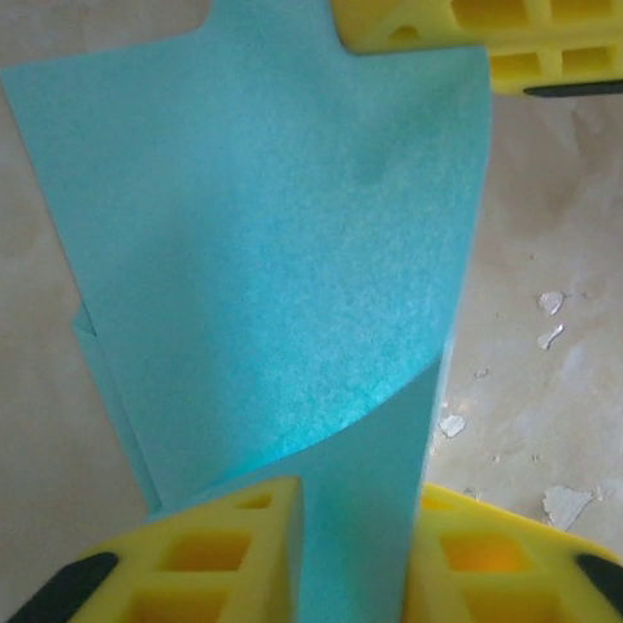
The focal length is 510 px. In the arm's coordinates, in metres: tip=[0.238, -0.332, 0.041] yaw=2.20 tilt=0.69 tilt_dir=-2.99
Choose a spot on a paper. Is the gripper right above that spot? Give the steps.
Paper: pixel (261, 191)
Where the gripper would land: (344, 502)
Error right in the picture: about -0.013 m
Error up in the picture: about 0.065 m
Picture right, in the arm's axes = (cos(yaw), sin(yaw)) = (cos(2.20), sin(2.20)) = (-0.589, 0.808)
Picture up, in the arm's axes = (-sin(yaw), cos(yaw)) = (-0.808, -0.589)
Move = error right * picture right + error up * picture up = -0.013 * (-0.589, 0.808) + 0.065 * (-0.808, -0.589) = (-0.045, -0.049) m
Target = tip + move = (0.238, -0.332) + (-0.045, -0.049) = (0.193, -0.381) m
Distance to move = sqrt((-0.045)^2 + (-0.049)^2) = 0.067 m
Lined up (within 0.02 m)? 0.067 >= 0.02, so no
